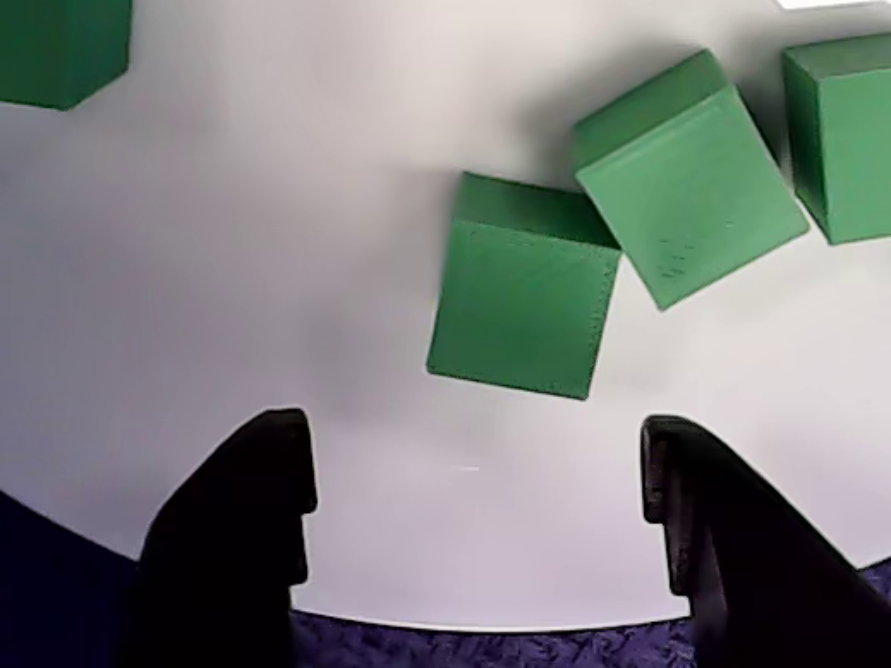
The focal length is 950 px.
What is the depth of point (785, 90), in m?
0.120
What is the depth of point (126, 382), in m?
0.137
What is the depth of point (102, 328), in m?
0.134
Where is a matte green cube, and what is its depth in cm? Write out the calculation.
Pixel: (675, 165)
Endpoints: (606, 222), (759, 138)
Apparent size = sqrt((759 - 606)**2 + (222 - 138)**2) = 175 px
Physical size ~ 2.1 cm
Depth = focal length * physical size / apparent size = 950 * 2.1 / 175 = 11.4 cm
